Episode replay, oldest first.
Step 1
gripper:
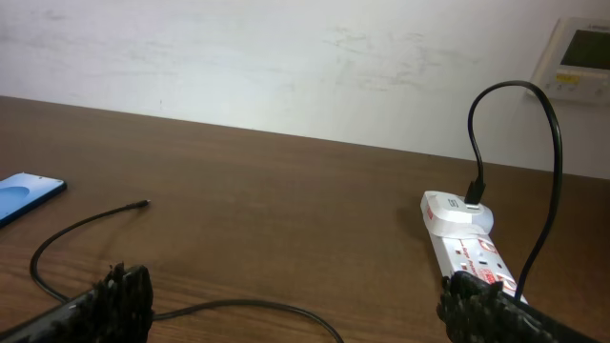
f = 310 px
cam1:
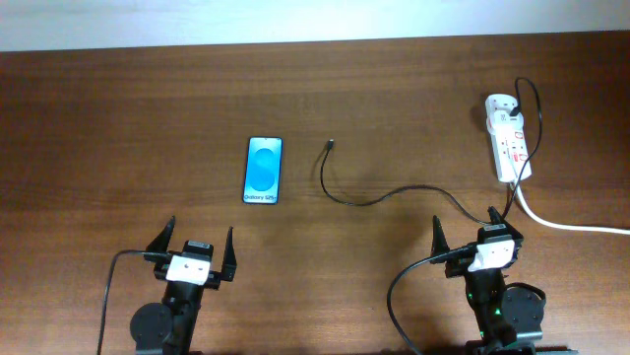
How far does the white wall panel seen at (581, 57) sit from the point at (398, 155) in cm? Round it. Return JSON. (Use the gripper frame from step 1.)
{"estimate_cm": 33}

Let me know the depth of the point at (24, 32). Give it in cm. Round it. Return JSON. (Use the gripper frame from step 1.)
{"estimate_cm": 60}

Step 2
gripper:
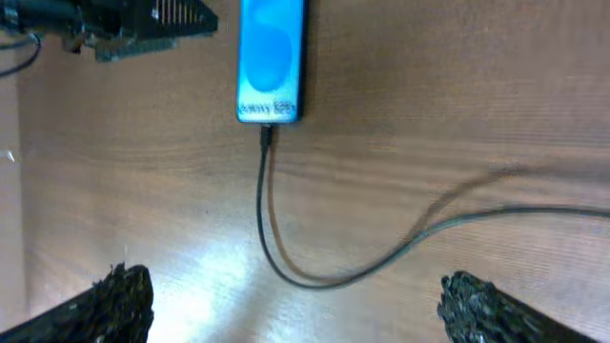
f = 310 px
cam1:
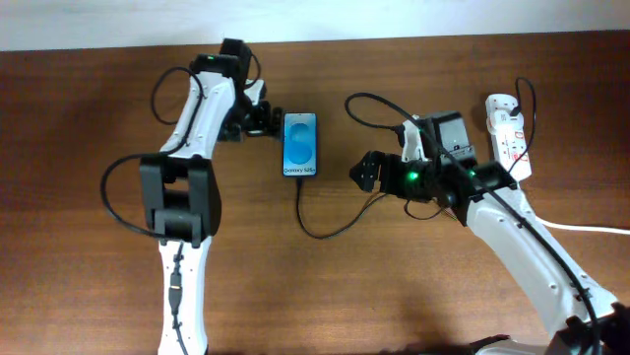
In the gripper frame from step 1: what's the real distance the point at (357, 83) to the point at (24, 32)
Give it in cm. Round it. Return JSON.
{"estimate_cm": 65}

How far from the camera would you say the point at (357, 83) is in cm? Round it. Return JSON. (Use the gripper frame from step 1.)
{"estimate_cm": 58}

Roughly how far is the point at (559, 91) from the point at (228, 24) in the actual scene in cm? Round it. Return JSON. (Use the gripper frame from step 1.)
{"estimate_cm": 59}

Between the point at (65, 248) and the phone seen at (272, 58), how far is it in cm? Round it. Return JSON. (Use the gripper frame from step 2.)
{"estimate_cm": 57}

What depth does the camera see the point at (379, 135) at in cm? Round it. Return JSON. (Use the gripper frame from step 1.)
{"estimate_cm": 62}

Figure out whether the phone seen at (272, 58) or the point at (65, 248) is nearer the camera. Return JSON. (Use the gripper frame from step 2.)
{"estimate": "phone seen at (272, 58)"}

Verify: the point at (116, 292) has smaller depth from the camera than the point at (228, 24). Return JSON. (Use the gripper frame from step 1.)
{"estimate": true}

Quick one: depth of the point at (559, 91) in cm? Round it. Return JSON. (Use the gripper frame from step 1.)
{"estimate_cm": 53}

